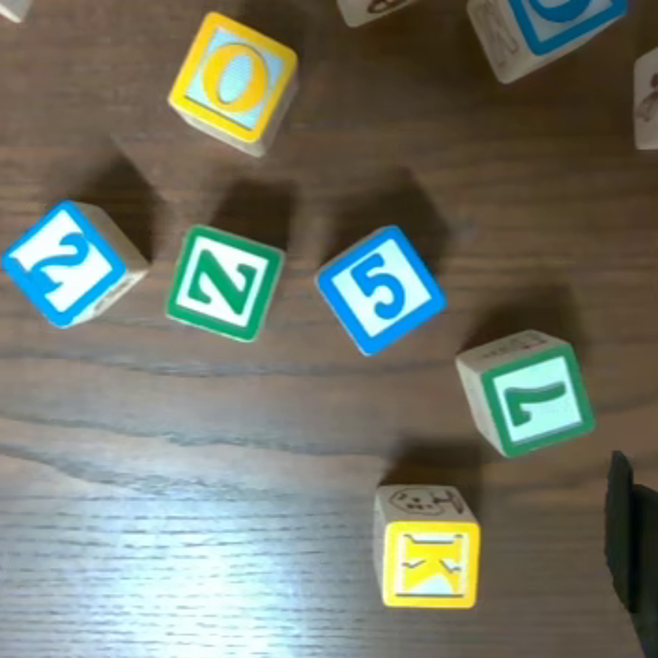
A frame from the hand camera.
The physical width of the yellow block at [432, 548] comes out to 30 mm.
